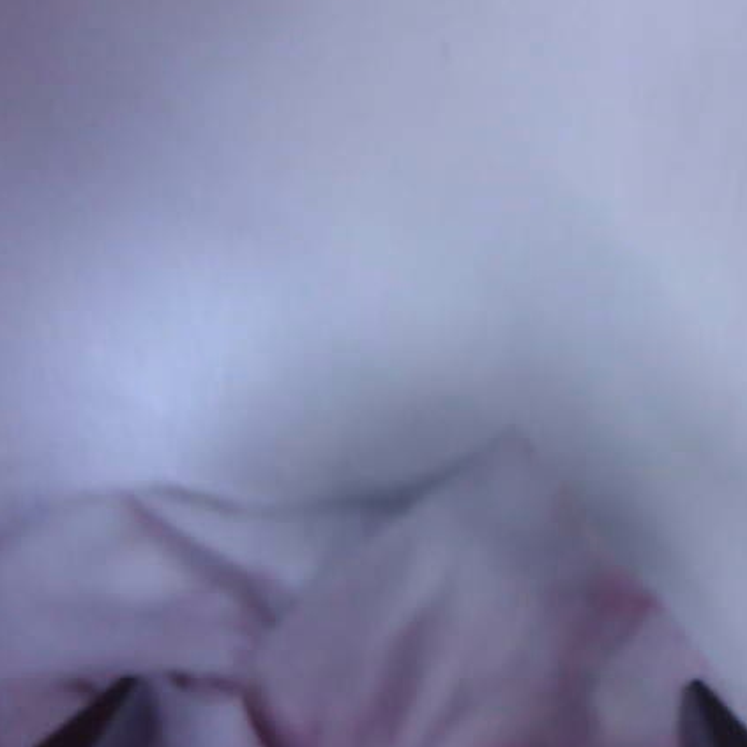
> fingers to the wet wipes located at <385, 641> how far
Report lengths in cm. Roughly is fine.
2 cm.
